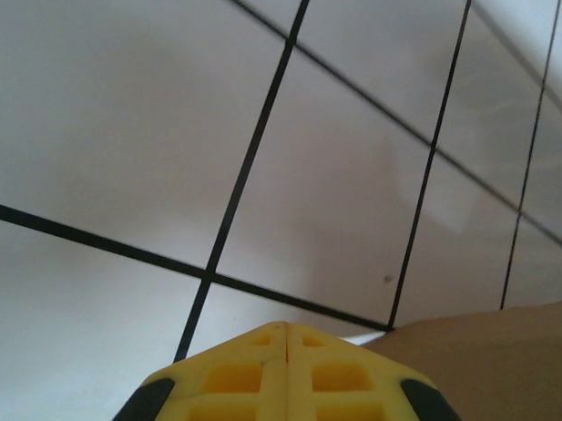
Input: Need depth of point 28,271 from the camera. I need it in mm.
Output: 102
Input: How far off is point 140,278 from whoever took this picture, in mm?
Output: 118
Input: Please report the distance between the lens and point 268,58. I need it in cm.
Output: 14.3
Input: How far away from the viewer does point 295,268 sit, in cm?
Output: 14.9
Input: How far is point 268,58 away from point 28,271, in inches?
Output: 4.4
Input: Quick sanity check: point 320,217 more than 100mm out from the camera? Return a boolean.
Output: true
